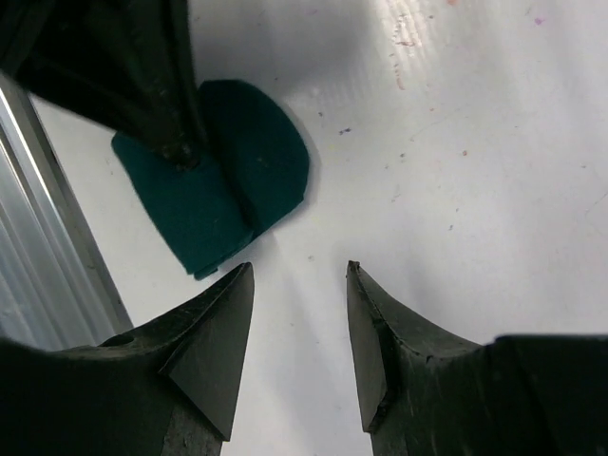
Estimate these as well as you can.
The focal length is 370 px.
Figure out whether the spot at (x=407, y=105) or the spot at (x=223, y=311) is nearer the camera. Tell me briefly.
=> The spot at (x=223, y=311), I think.
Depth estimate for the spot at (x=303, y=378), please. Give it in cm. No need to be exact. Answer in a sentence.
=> It's about 24cm away.
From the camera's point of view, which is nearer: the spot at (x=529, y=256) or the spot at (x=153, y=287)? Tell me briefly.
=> The spot at (x=529, y=256).
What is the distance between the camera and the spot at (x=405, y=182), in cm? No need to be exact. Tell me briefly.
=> 20cm.
